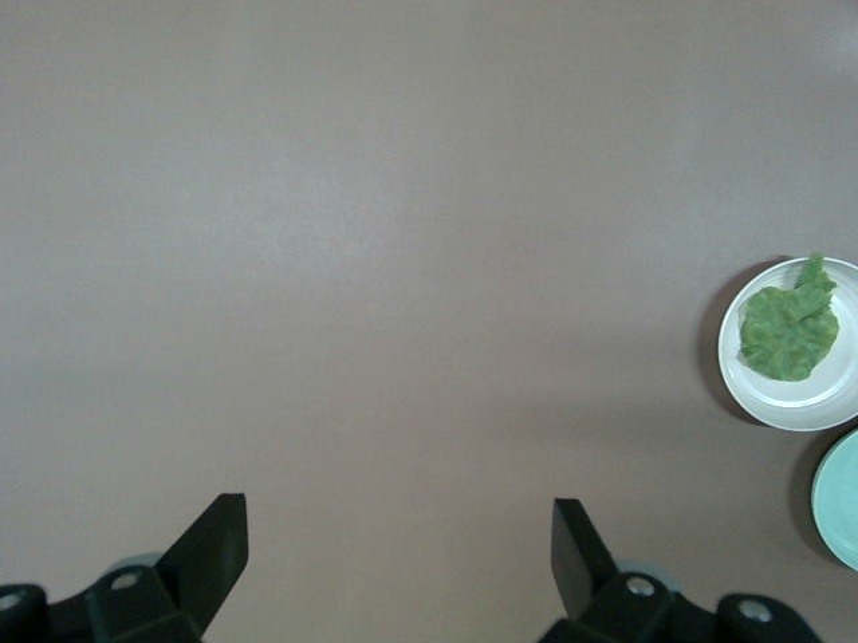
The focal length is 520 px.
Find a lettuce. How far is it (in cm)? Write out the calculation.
Position in the image: (791, 327)
Edges: (768, 286), (819, 362)
Apparent span = sqrt((819 - 768)^2 + (362 - 286)^2) = 92 px
True span ≈ 10.6 cm
Depth = focal length * true span / apparent span = 520 * 10.6 / 92 = 59.9 cm
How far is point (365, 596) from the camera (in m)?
0.661
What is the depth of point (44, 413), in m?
0.655
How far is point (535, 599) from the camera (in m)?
0.651
